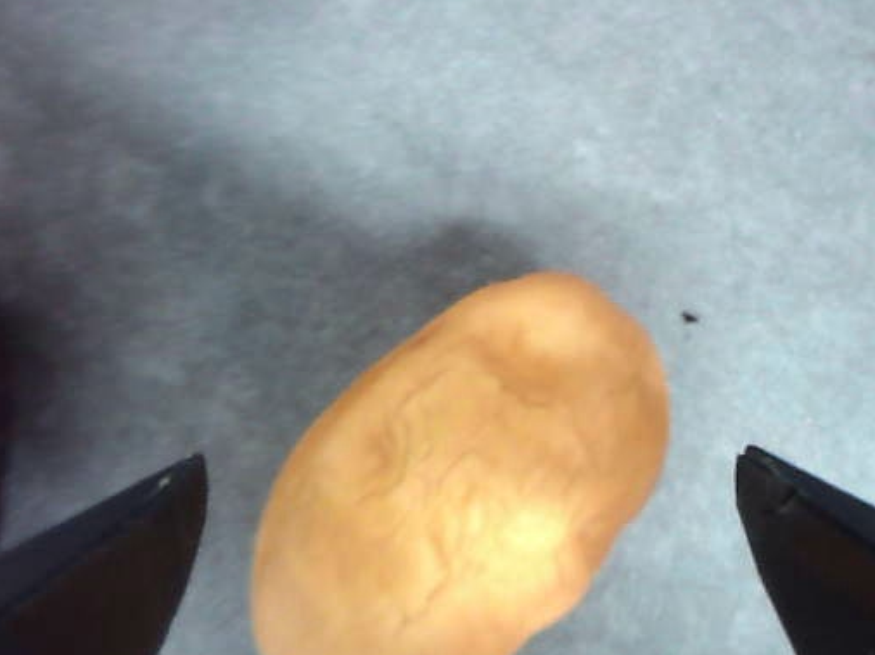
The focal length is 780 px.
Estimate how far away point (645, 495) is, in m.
0.14
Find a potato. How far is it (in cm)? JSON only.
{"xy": [448, 507], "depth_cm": 13.4}
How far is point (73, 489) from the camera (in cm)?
19.7
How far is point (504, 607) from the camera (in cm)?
13.7
